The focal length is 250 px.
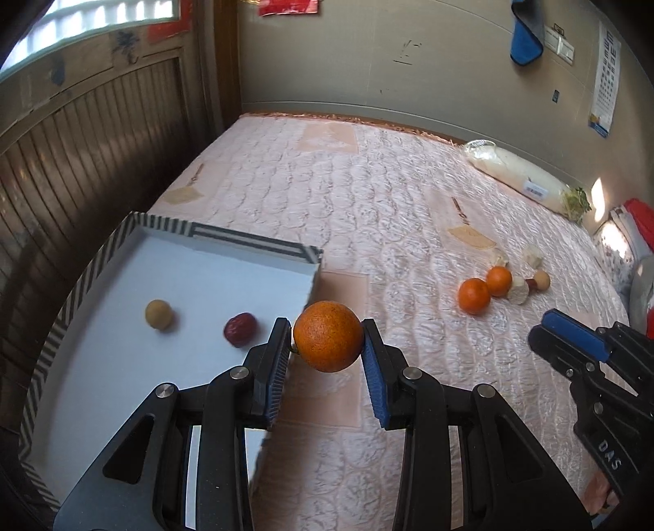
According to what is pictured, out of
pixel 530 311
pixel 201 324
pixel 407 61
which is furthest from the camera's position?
pixel 407 61

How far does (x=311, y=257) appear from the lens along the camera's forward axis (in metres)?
0.209

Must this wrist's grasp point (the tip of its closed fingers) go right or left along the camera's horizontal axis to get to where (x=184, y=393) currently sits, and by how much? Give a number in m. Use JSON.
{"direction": "left", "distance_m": 0.048}

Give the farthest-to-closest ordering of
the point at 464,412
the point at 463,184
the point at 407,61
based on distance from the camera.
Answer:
the point at 407,61, the point at 463,184, the point at 464,412

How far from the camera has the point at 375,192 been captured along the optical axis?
32.2 cm

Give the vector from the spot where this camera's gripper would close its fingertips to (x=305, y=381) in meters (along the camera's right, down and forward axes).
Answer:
(-0.013, 0.048, 0.040)

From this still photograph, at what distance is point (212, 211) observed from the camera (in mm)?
280

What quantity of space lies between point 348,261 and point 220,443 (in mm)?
206

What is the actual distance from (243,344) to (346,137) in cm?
41.2

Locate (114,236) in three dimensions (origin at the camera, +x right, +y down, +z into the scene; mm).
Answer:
(-225, -33, 200)

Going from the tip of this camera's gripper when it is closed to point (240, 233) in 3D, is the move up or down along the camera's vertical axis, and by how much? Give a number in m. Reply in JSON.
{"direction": "up", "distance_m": 0.064}

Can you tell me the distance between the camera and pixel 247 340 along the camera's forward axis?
17.7 centimetres

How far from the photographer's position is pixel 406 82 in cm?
55.1

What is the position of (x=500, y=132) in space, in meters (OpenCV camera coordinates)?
(0.593, -0.450, 0.596)

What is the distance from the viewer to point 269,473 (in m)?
0.124

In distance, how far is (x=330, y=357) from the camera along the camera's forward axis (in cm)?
9.8

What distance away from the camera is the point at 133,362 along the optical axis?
15.7 centimetres

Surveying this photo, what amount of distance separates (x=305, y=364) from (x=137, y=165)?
0.461 metres

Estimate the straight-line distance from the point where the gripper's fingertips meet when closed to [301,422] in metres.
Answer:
0.077

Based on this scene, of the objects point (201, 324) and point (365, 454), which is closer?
point (365, 454)

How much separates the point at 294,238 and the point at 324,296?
0.248ft

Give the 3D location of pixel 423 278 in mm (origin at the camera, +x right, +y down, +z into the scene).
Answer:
(99, 11, 236)

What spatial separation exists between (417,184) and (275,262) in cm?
25.4

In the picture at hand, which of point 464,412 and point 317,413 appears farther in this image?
point 317,413

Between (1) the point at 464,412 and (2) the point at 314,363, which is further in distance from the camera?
(2) the point at 314,363

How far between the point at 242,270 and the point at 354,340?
0.508ft

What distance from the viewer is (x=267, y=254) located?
218mm
